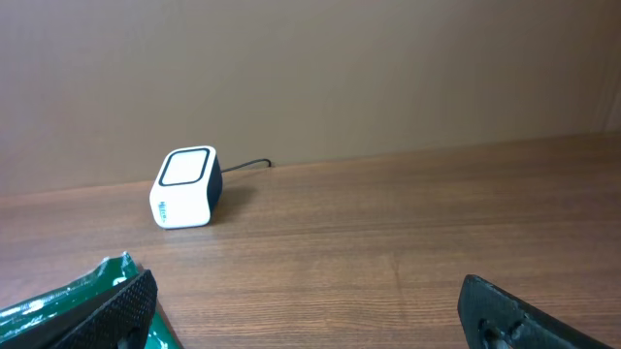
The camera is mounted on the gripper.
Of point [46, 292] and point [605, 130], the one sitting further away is point [605, 130].
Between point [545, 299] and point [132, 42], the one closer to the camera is point [545, 299].
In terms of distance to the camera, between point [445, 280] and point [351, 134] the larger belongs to point [351, 134].
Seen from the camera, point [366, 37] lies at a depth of 0.525 m.
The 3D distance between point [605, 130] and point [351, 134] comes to 0.469 m.
